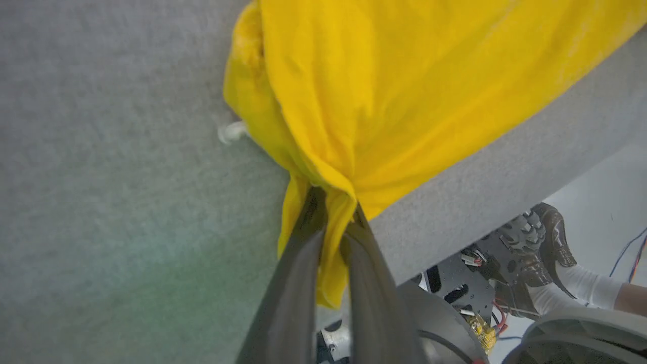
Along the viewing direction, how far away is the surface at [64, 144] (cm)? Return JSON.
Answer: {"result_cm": 6.1}
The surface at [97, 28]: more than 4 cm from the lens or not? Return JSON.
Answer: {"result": true}
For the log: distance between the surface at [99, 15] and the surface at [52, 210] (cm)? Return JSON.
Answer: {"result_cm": 5.4}
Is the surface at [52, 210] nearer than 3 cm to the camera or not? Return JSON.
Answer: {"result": false}
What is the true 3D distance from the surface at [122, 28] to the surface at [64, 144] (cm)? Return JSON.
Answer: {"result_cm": 3.4}
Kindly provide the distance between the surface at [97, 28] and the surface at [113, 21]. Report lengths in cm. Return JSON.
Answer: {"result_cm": 0.4}
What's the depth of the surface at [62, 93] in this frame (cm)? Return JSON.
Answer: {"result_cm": 5.8}
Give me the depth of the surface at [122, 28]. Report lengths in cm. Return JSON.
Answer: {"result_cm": 5.9}
